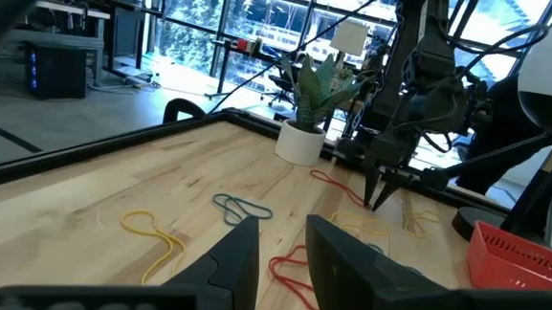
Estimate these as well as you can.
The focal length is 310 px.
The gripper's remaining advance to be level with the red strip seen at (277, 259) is 8.4in.
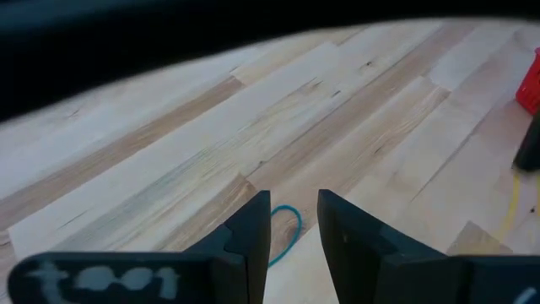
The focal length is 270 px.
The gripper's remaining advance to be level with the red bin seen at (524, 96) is 8.5in.
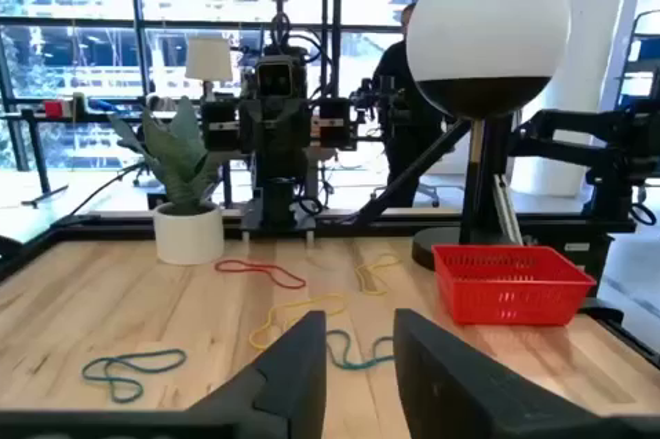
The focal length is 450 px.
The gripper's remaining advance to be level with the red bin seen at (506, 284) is 12.9in.
